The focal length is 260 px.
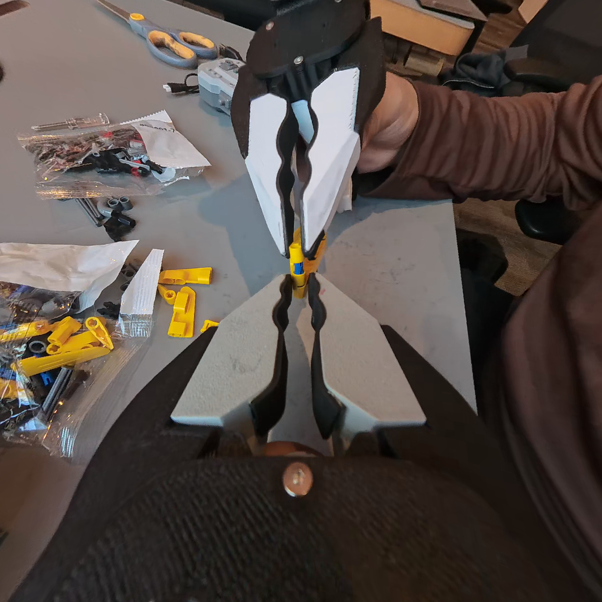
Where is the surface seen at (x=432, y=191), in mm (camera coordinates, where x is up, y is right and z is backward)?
(117, 140, -273)

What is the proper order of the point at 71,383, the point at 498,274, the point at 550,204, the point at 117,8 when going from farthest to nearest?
the point at 498,274, the point at 117,8, the point at 550,204, the point at 71,383

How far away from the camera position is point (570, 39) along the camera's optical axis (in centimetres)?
74.0

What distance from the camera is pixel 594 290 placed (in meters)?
0.207

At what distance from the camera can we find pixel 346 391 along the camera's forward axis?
0.071 m

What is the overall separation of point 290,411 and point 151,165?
9.49 inches

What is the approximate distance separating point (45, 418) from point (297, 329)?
0.145 metres

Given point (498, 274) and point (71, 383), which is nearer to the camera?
point (71, 383)

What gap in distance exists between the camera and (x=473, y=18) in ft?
1.276

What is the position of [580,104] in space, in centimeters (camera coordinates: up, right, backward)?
(18.3, 26.1, -23.9)

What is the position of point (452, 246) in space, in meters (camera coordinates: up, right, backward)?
(0.057, 0.158, -0.267)

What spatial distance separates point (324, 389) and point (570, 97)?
378 millimetres

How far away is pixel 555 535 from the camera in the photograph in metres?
0.204

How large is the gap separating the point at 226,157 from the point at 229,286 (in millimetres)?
156

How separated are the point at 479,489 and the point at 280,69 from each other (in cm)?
20.4

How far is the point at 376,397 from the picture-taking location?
0.229 feet

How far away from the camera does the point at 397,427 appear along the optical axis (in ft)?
0.207

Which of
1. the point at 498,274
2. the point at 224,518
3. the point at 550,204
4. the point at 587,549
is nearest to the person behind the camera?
the point at 224,518

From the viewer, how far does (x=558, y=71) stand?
0.564 metres

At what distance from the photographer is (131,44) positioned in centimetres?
33.2

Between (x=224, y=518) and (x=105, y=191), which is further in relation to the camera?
(x=105, y=191)

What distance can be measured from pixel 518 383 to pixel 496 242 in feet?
1.967
